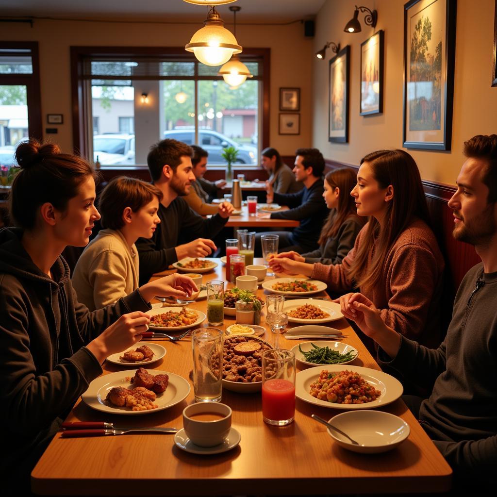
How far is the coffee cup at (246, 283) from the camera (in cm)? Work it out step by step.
Endpoints: (235, 284), (257, 284)
True span ≈ 10.0 cm
Apparent span = 257 − 235 = 22 px
Focal length ≈ 550 px
Distance = focal length × true span / apparent span = 550 × 10.0 / 22 = 250.0 cm
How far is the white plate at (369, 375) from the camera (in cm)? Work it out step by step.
Endpoints: (295, 387), (403, 387)
True span ≈ 29.5 cm
Apparent span = 403 − 295 = 108 px
Distance = focal length × true span / apparent span = 550 × 29.5 / 108 = 150.2 cm
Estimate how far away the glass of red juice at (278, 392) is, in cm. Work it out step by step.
Endpoints: (279, 348), (278, 426)
True span ≈ 18.9 cm
Apparent span = √((279 − 278)² + (426 − 348)²) = 78 px
Distance = focal length × true span / apparent span = 550 × 18.9 / 78 = 133.3 cm
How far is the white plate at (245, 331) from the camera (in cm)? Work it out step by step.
Endpoints: (225, 329), (265, 331)
True span ≈ 14.0 cm
Apparent span = √((265 − 225)² + (331 − 329)²) = 40 px
Distance = focal length × true span / apparent span = 550 × 14.0 / 40 = 192.5 cm
